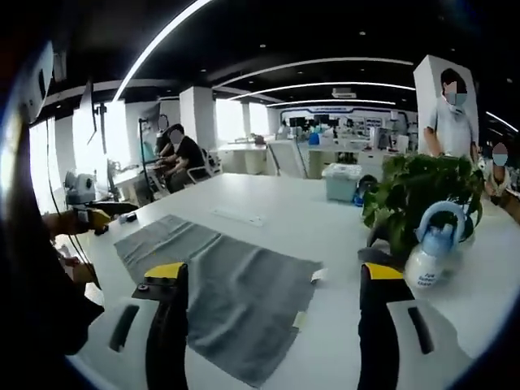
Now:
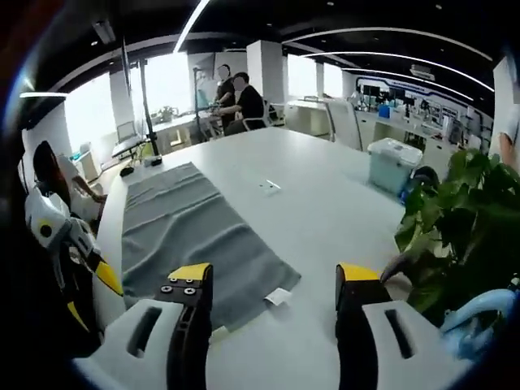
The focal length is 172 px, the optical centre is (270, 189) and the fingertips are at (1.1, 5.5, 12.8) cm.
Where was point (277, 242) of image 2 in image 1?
[292, 251]
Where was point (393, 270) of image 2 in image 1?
[373, 239]
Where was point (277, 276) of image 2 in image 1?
[308, 268]
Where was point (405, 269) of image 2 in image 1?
[380, 235]
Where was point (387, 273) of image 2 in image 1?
[370, 241]
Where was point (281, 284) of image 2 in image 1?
[314, 271]
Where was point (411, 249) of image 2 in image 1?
[378, 221]
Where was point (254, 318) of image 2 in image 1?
[312, 296]
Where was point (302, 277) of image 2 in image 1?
[323, 261]
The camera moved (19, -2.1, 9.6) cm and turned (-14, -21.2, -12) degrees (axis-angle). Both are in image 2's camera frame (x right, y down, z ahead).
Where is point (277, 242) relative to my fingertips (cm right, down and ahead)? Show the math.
Same point in image 1: (292, 251)
Lens distortion: small
With the camera's turn undone = (292, 251) rotated by (14, 21.2, 12) degrees = (349, 221)
Shift in x = 349 − 277 = 72 px
Pixels from centre = 349 − 270 = 79 px
Depth = (focal length × move right − pixels from centre × move ahead) ÷ shift = (172 × 19 − 79 × 9.6) ÷ 72 = (3268 − 758.4) ÷ 72 = 2509.6 ÷ 72 = 34.9 cm
Right of the camera ≈ 1.5 cm
Down from the camera ≈ 11.2 cm
Offset = (right, down, depth) − fingertips = (1.5, 11.2, 34.9) − (1.1, 5.5, 12.8) = (0.4, 5.7, 22.1) cm
Would the fingertips close on that exact spot? no
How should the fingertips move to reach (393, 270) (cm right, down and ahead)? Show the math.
Same point in image 1: (373, 239)
Lens distortion: too large to triangulate
Depth by eye ≈ 22.6 cm
Right of the camera ≈ 22.4 cm
Down from the camera ≈ 14.8 cm
Offset = (right, down, depth) − fingertips = (22.4, 14.8, 22.6) − (1.1, 5.5, 12.8) = (21.3, 9.3, 9.8) cm
Would the fingertips close on that exact spot? no
